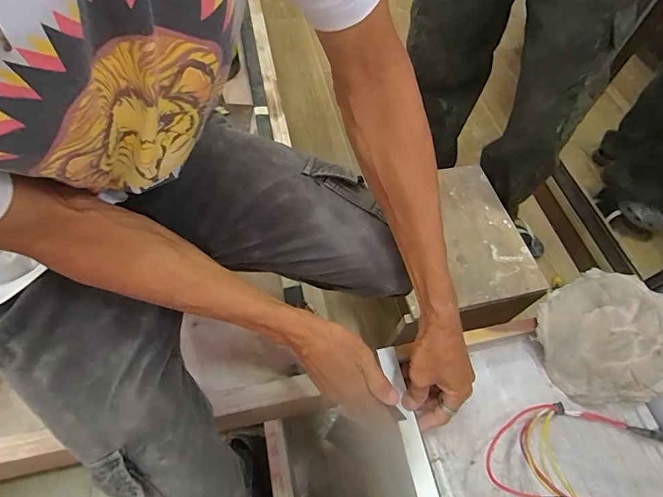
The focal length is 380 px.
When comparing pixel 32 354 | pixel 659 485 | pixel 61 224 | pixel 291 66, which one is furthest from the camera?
pixel 291 66

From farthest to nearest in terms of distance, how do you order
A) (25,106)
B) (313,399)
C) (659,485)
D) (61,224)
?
(313,399)
(659,485)
(61,224)
(25,106)

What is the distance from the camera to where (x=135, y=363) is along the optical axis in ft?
1.28

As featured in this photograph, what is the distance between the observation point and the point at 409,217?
0.36 m

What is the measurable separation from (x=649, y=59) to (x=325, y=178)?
200.4cm

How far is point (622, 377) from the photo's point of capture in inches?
18.83

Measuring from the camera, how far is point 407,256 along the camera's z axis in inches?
15.24

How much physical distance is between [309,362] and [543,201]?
1.18 metres

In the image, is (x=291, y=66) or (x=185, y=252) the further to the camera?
(x=291, y=66)

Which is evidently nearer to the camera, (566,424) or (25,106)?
(25,106)

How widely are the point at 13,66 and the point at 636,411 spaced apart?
2.250ft

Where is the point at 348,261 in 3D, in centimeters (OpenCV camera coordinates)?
(1.9, 1.4, 42.2)

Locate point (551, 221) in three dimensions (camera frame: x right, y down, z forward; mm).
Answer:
(735, -92, 1273)

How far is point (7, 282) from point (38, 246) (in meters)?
0.11

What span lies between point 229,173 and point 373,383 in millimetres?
276

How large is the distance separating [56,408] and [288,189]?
12.22 inches

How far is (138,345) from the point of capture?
0.40 metres

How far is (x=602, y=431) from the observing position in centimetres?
47.5

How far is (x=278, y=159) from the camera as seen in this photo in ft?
1.43

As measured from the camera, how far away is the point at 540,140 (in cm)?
72.8

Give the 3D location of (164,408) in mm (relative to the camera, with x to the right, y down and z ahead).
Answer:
(-176, 168, 399)

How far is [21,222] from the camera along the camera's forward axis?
0.875 ft

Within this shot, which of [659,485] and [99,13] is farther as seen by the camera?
[659,485]
